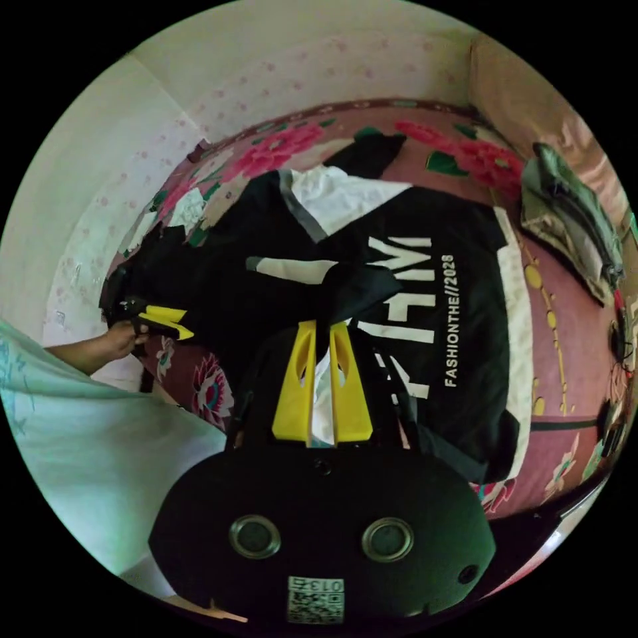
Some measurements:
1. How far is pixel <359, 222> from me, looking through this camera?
Roughly 357mm.
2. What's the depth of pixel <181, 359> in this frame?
I'd say 456mm.
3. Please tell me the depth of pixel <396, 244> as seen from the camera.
Depth: 322mm.
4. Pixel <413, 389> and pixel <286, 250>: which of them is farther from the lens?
The more distant is pixel <286, 250>.
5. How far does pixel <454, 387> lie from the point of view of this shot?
Close to 239mm.
